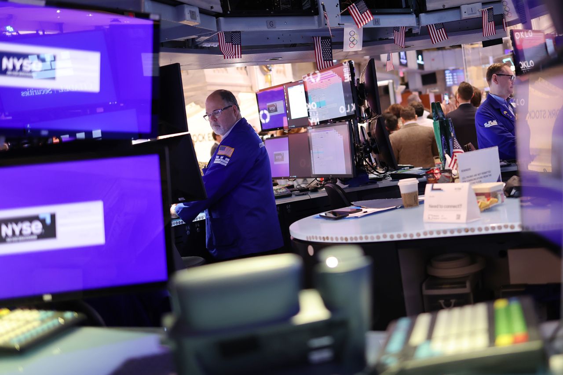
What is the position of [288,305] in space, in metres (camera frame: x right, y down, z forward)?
(0.01, 0.16, 0.69)

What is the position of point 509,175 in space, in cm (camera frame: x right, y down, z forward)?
(166, -9, 365)

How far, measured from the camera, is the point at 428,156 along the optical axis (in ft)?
17.8

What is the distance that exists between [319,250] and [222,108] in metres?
1.41

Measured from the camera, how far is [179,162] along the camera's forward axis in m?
2.55

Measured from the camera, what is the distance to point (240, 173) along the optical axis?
306 centimetres

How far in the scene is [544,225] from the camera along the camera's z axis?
1143mm

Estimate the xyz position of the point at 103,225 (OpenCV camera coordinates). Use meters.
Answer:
(-0.47, 0.10, 1.33)

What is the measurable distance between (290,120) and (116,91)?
9.55 ft

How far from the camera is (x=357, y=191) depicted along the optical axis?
378 cm

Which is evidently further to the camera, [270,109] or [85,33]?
[270,109]

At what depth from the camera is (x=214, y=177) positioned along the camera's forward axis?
300 centimetres

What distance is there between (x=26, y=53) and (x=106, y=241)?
0.62 meters

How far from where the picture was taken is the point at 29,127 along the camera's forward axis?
1632mm

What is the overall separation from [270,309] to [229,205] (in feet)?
7.97

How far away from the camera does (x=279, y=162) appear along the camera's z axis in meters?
4.64

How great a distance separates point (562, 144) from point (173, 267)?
0.97 meters

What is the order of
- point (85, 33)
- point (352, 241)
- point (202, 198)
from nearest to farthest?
point (85, 33) → point (352, 241) → point (202, 198)

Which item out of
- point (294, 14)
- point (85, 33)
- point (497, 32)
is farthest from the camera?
point (497, 32)

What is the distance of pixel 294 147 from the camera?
437 cm

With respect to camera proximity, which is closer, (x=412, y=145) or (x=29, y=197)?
(x=29, y=197)

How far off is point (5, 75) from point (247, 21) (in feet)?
8.48

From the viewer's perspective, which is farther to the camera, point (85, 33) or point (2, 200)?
point (85, 33)
